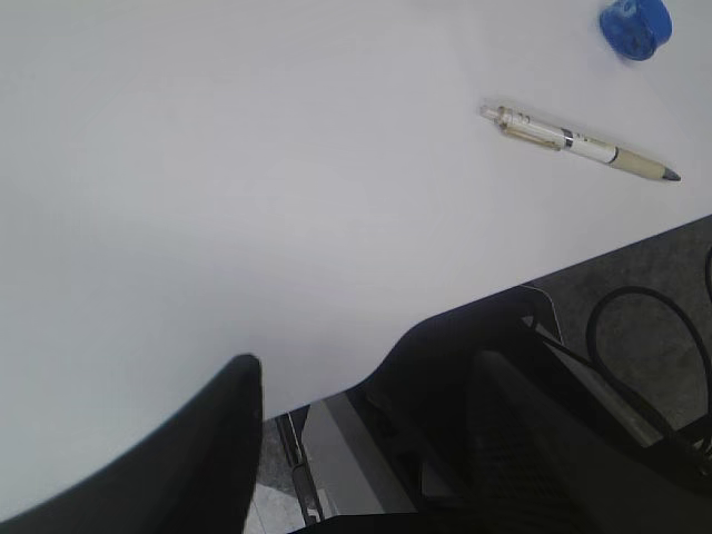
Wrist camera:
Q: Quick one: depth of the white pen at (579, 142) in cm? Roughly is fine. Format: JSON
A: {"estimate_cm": 36}
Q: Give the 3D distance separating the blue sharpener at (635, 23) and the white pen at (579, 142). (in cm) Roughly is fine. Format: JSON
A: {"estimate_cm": 8}
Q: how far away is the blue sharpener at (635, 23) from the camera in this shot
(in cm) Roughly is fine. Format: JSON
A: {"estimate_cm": 34}
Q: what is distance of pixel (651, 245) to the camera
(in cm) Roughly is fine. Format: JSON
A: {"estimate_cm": 122}
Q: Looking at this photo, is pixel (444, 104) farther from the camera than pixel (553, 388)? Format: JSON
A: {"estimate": false}
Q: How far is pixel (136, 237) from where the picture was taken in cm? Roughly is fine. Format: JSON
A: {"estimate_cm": 31}
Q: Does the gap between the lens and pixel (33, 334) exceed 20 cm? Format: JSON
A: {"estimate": true}
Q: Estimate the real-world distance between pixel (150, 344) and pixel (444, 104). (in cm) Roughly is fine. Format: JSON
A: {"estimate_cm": 23}
